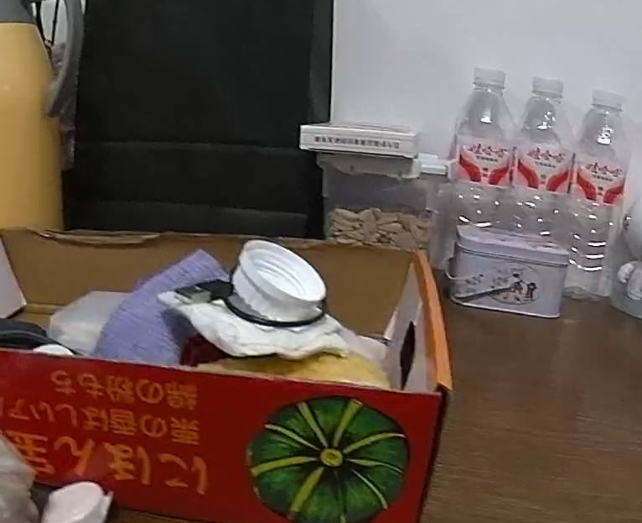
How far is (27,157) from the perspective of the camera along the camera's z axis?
513mm

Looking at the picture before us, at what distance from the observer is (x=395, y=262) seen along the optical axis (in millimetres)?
427

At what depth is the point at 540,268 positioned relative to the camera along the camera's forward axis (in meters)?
0.545

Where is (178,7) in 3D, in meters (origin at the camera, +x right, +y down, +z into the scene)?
(-0.136, -0.261, 0.582)

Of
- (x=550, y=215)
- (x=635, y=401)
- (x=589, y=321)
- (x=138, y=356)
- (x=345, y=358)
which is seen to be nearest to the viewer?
(x=345, y=358)

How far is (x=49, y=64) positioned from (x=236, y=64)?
0.578 feet

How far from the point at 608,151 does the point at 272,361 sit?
50.0cm

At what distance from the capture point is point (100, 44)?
23.81 inches

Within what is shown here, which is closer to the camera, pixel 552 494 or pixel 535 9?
pixel 552 494

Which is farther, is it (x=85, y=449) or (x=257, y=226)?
(x=257, y=226)

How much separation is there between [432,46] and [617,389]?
0.412 metres

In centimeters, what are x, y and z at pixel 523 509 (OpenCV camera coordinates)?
(9.5, 11.0, 25.9)

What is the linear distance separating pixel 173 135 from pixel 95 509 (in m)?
0.453

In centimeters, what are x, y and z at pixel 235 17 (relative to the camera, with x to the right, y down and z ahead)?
(-7.8, -24.0, 56.9)

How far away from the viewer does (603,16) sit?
60.3 cm

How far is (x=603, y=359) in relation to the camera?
46.1 centimetres

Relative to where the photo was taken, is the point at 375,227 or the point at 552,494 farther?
the point at 375,227

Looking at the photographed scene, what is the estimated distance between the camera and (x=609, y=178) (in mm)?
592

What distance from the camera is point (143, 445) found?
8.83 inches

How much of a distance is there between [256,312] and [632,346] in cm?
38.7

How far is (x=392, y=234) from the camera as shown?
566 millimetres

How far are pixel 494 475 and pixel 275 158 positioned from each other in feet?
1.253

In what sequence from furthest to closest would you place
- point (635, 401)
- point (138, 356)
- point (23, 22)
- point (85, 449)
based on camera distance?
point (23, 22) → point (635, 401) → point (138, 356) → point (85, 449)
